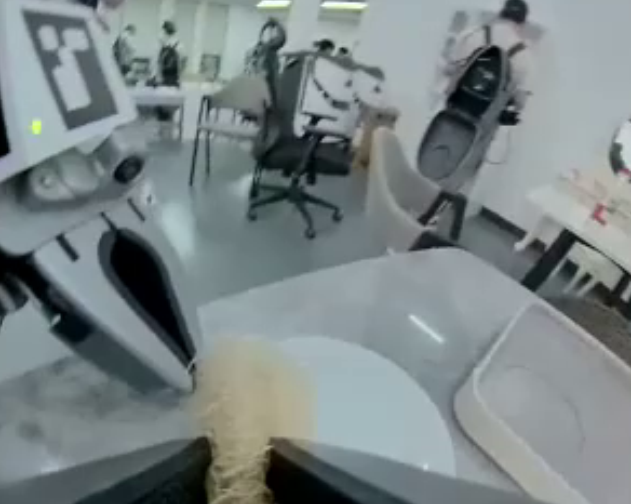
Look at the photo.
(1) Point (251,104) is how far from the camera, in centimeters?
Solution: 210.0 cm
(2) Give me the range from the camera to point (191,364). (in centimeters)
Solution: 15.6 cm
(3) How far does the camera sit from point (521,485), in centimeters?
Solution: 18.6 cm
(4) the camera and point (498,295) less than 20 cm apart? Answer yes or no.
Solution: no
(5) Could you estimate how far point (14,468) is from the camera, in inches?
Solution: 4.3 in
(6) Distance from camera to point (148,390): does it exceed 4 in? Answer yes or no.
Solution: yes
